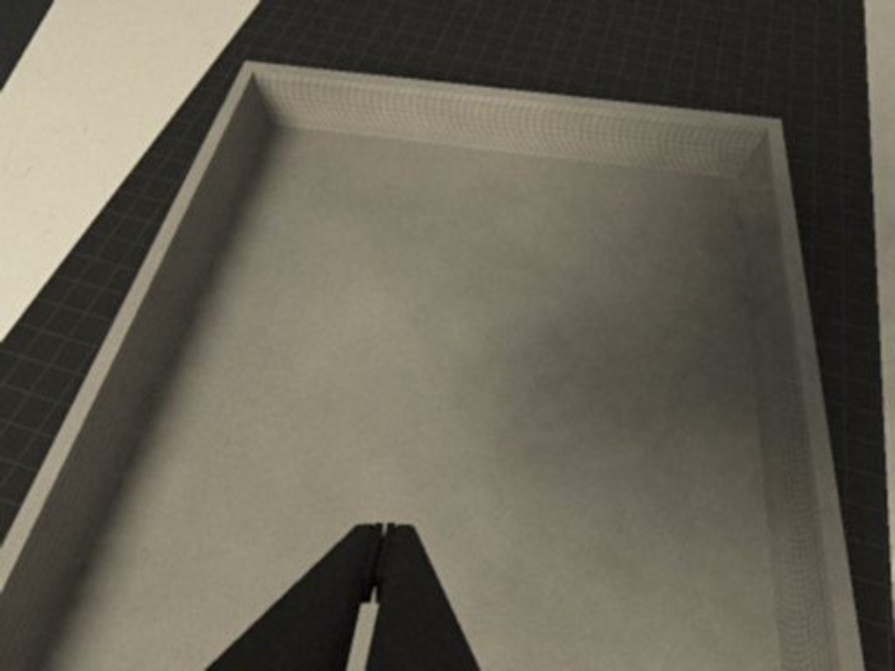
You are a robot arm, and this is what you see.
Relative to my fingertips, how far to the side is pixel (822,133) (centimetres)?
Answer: Close to 16 centimetres right.
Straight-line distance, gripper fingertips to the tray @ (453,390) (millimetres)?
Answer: I'd put it at 63 millimetres.
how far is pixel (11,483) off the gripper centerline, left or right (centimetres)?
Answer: Maybe 11 centimetres left.
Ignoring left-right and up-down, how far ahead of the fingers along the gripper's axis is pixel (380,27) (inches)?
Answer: About 7 inches.
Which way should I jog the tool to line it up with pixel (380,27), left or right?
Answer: Pixel (380,27)? left.
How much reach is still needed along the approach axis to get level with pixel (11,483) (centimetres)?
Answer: Looks like 5 centimetres.
